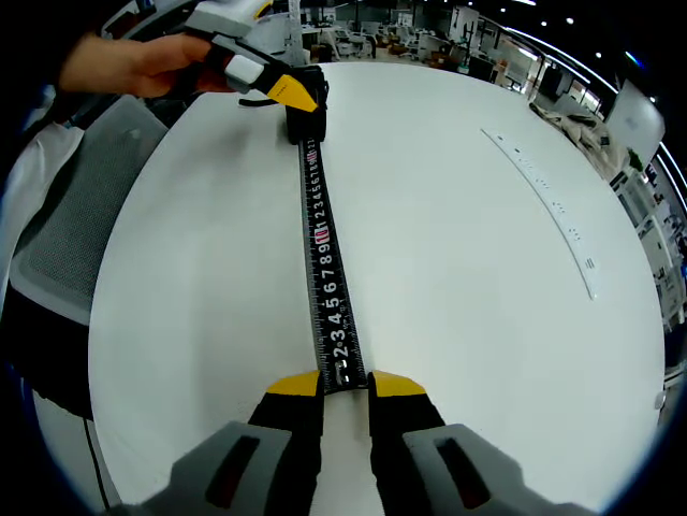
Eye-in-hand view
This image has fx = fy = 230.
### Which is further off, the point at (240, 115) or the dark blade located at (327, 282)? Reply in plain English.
It's the point at (240, 115).

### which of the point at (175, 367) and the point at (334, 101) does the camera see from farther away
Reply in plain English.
It would be the point at (334, 101).

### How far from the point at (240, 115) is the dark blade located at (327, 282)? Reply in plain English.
About 13.4 in, straight-line.

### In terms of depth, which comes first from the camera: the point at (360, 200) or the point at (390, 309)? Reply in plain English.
The point at (390, 309), by the look of it.

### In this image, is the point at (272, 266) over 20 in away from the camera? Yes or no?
no

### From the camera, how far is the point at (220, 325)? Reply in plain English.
Roughly 5.5 in from the viewpoint.

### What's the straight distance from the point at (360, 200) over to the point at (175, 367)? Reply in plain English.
Approximately 8.1 in.

